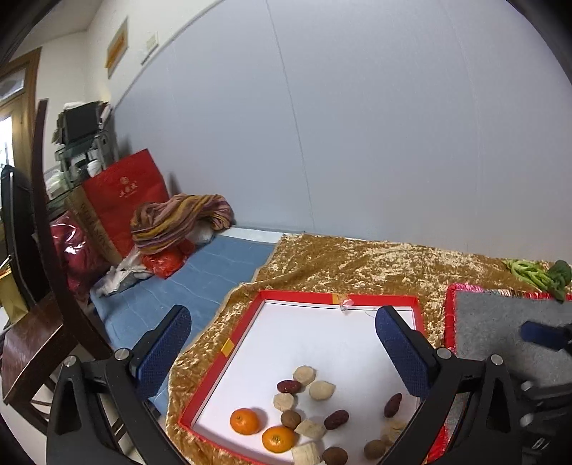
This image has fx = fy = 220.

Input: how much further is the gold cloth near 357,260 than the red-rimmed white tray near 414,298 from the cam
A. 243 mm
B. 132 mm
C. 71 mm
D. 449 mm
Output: B. 132 mm
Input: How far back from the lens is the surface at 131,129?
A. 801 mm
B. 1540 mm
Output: A. 801 mm
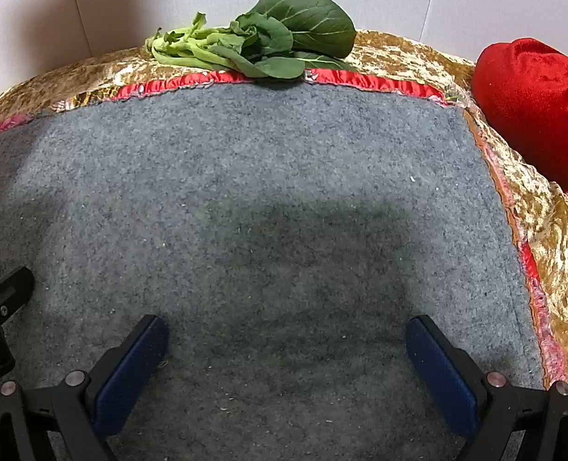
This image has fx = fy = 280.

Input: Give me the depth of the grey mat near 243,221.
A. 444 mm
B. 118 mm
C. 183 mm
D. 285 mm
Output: B. 118 mm
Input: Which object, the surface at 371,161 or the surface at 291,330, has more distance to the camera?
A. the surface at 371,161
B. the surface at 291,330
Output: A. the surface at 371,161
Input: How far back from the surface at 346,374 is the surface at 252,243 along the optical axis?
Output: 23 mm
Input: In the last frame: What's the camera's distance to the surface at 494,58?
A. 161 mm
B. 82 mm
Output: A. 161 mm
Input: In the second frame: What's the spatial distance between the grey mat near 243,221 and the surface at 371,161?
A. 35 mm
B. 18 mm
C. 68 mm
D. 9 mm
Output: C. 68 mm
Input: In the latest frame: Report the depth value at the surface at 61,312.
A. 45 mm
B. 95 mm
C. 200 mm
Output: B. 95 mm
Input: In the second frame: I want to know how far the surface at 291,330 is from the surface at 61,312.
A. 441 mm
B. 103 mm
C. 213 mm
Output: B. 103 mm
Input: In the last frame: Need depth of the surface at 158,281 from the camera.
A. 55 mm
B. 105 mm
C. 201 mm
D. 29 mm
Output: B. 105 mm
